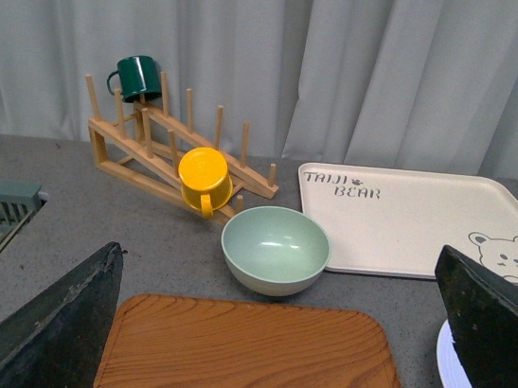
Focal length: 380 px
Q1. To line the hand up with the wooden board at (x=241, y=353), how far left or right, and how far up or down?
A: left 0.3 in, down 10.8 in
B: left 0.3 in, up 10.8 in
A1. A: left 0.3 in, down 10.8 in

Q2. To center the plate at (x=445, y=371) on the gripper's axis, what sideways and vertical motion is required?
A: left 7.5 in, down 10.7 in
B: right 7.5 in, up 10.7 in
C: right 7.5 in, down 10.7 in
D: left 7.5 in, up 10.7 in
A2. C: right 7.5 in, down 10.7 in

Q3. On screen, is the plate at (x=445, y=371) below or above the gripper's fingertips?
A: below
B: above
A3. A: below

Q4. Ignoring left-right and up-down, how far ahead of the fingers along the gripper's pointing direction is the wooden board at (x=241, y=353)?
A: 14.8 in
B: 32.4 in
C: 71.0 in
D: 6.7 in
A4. D: 6.7 in

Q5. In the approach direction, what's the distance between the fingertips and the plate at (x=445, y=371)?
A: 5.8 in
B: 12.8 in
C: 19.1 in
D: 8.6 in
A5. A: 5.8 in

